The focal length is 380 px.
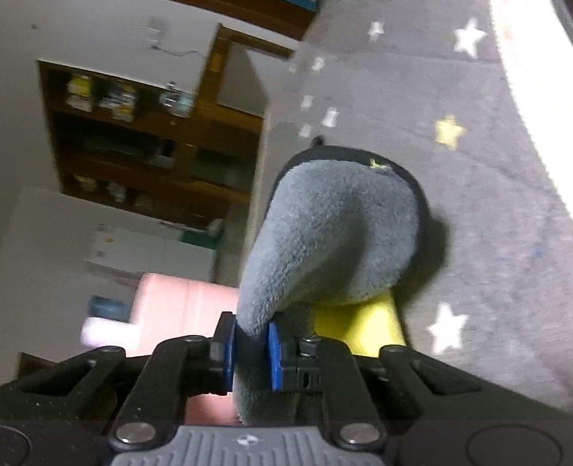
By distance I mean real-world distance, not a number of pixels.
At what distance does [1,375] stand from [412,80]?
175.05 inches

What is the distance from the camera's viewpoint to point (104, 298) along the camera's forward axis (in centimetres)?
379.8

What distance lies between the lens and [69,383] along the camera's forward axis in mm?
67

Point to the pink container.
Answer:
[176, 311]

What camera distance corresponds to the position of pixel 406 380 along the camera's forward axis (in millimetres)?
72

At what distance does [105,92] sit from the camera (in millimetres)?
2840

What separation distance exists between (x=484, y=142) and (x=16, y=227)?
458.7 centimetres

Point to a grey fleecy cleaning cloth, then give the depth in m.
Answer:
(329, 244), 0.130 m

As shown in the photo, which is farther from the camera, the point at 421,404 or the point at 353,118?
the point at 353,118

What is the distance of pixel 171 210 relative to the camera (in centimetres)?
425.9

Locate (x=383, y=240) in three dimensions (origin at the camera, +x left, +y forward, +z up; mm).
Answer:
(-38, 145, -3)

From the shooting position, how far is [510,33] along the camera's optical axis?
0.146m

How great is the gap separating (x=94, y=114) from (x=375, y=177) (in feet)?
11.259

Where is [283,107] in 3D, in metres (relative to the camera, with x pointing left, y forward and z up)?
(0.003, 0.519, 0.177)

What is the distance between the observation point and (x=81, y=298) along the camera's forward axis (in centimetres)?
367.6

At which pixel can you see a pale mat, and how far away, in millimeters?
[554, 142], 121 millimeters

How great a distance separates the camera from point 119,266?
372.3 centimetres

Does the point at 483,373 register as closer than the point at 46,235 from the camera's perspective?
Yes

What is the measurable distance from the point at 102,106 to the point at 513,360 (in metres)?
3.444
